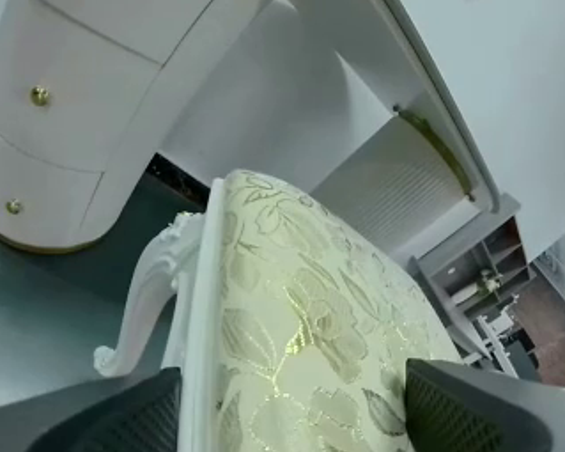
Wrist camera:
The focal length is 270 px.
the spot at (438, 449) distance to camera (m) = 0.059
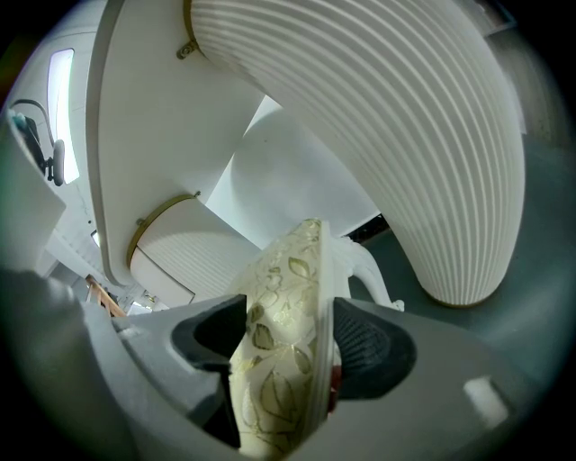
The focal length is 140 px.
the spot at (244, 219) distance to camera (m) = 0.619
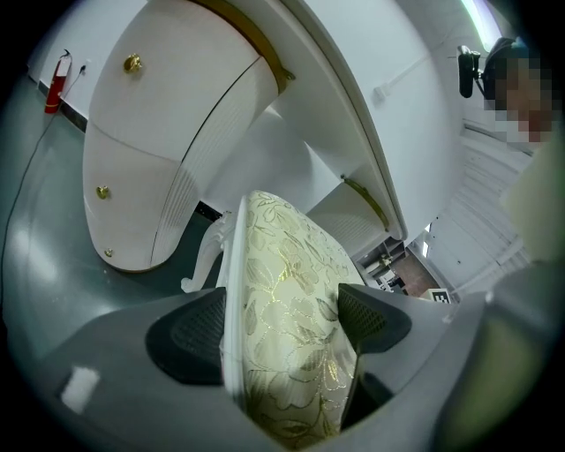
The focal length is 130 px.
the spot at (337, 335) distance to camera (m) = 0.073
